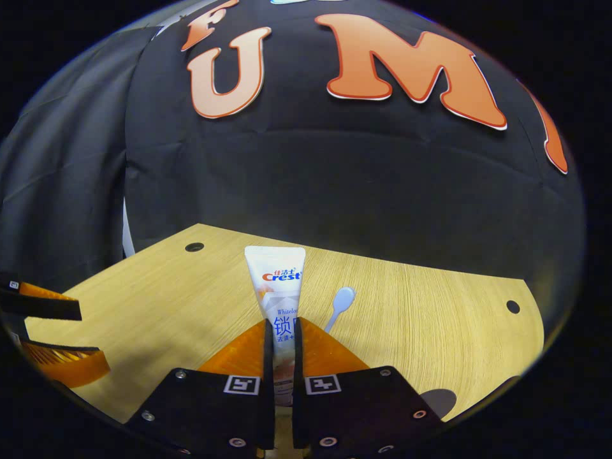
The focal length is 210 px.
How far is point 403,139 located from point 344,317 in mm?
364

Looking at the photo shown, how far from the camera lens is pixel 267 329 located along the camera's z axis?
11.6cm

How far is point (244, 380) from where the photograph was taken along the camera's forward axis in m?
0.057

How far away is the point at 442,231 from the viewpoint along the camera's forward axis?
366 mm

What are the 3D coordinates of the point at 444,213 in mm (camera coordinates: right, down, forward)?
(285, -39, 347)

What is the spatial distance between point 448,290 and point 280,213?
0.452m

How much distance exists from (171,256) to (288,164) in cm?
38.8

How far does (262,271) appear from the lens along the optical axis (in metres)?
0.134

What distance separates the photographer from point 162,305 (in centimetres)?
28.0

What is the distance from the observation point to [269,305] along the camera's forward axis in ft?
0.412

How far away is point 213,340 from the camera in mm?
233

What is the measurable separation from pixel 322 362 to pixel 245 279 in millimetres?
332

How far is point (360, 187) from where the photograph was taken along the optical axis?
396 mm

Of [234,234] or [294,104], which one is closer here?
[294,104]

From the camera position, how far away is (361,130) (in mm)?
333

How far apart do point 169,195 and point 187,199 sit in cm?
8.1

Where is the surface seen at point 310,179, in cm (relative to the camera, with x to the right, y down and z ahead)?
(1.1, -12.2, 43.0)

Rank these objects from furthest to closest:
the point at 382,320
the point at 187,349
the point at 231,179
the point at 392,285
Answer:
the point at 231,179 → the point at 392,285 → the point at 382,320 → the point at 187,349

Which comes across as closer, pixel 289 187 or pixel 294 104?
pixel 294 104

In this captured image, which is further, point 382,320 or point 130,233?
point 130,233

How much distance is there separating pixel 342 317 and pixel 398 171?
310 mm

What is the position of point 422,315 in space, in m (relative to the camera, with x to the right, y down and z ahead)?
(0.213, 0.169, 0.292)

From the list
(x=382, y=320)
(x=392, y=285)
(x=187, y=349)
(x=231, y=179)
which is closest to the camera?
(x=187, y=349)
